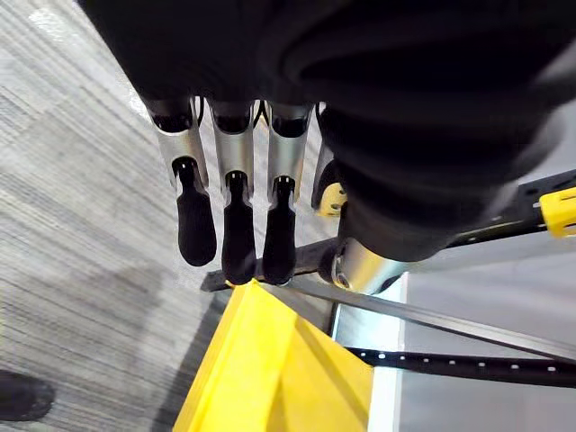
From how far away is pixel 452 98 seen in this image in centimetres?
4.7

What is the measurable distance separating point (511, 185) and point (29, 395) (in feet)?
2.131

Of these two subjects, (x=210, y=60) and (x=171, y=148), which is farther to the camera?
(x=171, y=148)

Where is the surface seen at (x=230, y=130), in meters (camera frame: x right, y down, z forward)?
(-0.025, -0.037, 0.107)

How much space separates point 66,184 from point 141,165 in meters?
0.146

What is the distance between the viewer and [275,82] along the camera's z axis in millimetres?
67

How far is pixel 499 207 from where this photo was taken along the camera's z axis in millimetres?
71

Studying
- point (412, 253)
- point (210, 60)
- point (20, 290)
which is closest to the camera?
point (210, 60)

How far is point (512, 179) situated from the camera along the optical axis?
5.6 cm

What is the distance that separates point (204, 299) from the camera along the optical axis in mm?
647

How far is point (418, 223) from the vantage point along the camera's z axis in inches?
2.95

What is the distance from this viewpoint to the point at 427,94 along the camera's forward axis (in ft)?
0.158

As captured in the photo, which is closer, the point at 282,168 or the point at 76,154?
the point at 282,168

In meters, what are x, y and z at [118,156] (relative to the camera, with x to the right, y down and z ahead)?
(-0.382, -0.152, 0.596)

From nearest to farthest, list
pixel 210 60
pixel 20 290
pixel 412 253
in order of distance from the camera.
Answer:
pixel 210 60 → pixel 412 253 → pixel 20 290

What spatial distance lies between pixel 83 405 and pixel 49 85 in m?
0.607

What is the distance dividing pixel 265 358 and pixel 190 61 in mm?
489

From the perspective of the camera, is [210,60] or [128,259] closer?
[210,60]

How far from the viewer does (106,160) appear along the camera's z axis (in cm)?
57.8

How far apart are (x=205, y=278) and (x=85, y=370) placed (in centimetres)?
26.7

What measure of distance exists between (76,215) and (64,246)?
0.061 meters

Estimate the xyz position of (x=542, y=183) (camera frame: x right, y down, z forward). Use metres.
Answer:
(0.245, -0.042, 0.267)

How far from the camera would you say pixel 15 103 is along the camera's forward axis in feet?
1.631
